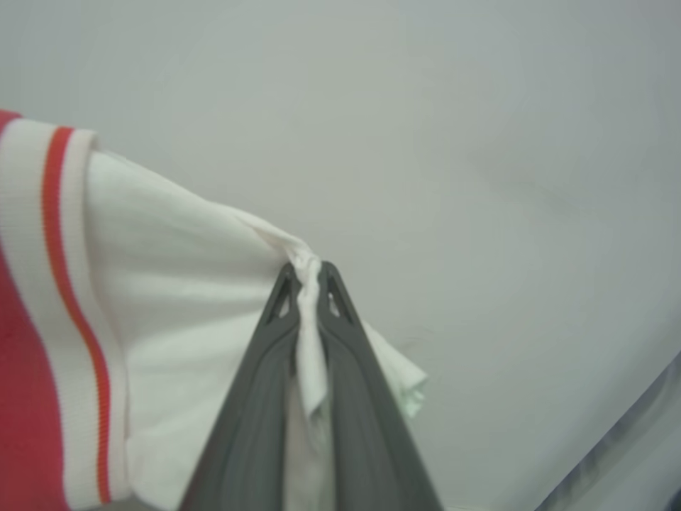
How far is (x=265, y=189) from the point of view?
1.661ft

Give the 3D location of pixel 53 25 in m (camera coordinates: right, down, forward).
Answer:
(-0.368, -0.298, 0.393)

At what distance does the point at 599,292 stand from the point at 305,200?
55.7 centimetres

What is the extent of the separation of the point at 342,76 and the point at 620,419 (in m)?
0.920

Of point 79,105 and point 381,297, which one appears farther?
point 381,297

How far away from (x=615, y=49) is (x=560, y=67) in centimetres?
8.1

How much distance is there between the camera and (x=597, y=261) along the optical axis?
63.3 cm

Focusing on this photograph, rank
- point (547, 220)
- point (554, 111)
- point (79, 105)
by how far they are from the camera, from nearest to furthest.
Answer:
point (79, 105) → point (554, 111) → point (547, 220)

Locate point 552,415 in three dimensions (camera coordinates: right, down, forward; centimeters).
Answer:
(44.6, 33.7, 76.1)

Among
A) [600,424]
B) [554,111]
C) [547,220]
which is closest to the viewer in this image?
[554,111]

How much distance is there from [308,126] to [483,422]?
675mm

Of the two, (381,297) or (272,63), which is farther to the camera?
(381,297)

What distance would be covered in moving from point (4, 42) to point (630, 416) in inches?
51.56

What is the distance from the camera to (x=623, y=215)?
1.985 feet

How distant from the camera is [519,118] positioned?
52.2cm

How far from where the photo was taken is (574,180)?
570 mm

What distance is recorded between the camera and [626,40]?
1.581 feet

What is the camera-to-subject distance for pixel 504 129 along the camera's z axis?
52.6cm

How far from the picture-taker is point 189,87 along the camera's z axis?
444mm

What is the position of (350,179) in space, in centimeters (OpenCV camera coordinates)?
(1.5, -11.4, 51.9)

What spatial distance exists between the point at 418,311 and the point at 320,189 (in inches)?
10.78

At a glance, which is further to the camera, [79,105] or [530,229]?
[530,229]

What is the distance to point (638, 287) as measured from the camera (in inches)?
26.25
